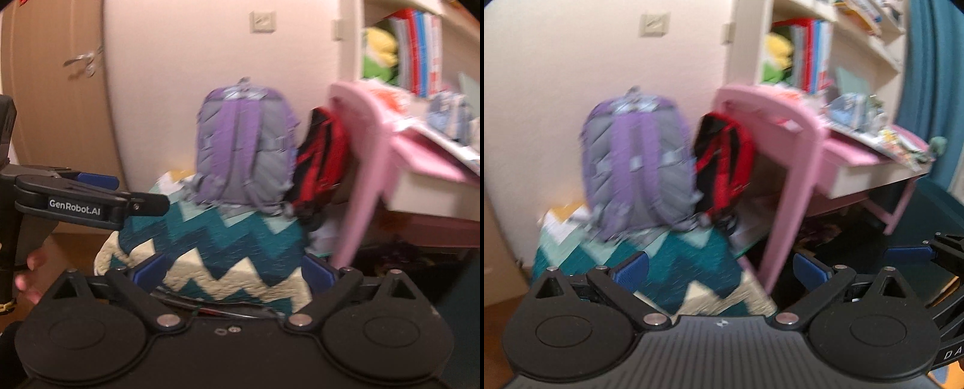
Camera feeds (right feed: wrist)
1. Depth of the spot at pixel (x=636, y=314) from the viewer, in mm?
62 mm.
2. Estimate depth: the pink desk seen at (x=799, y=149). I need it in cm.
45.8 cm.
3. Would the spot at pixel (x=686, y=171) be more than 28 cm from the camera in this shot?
Yes.
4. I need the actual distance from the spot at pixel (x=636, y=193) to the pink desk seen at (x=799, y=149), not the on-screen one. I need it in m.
0.454 m.
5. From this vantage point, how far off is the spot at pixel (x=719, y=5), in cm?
59.2 cm.
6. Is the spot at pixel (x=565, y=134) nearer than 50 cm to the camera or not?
No.
